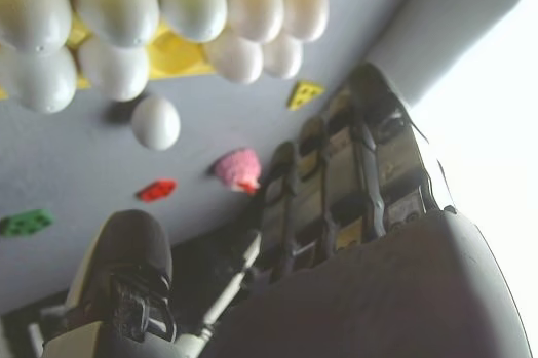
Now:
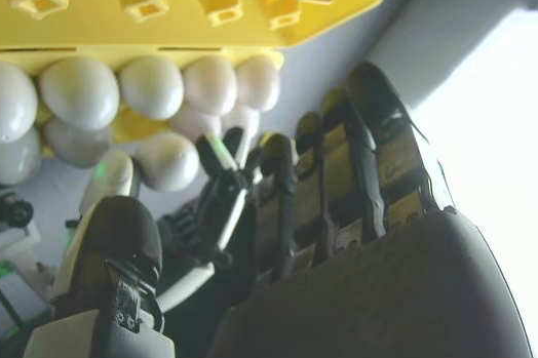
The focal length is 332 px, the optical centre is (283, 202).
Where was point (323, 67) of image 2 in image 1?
[368, 1]
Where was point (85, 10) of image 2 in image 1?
out of view
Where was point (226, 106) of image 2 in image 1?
[271, 32]
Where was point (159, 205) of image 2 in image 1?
[190, 159]
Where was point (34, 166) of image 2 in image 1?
[69, 98]
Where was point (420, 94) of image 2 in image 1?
[477, 30]
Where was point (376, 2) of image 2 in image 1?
out of view
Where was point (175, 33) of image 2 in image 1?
out of view
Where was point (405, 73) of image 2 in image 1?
[460, 6]
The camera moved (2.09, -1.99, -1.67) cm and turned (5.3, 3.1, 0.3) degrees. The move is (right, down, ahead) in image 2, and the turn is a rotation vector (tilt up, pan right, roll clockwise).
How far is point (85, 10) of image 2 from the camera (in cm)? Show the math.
Same point in image 1: out of view, so can't triangulate
Depth ~ 16.3 cm
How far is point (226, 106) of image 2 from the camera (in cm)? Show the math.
Same point in image 1: (271, 32)
Lens distortion: small
Corrected for the turn = (271, 32) rotated by (-5.3, -3.1, -0.3) degrees = (253, 69)
Shift in y = 69 - 106 = -37 px
Pixels from centre = 69 - 202 = -133 px
Depth = (focal length * move down - pixels from centre * move ahead) / shift = (332 * (-1.99) - (-133) * (-1.67)) / (-37) = (-660.68 - 222.11) / (-37) = -882.79 / (-37) = 23.9 cm
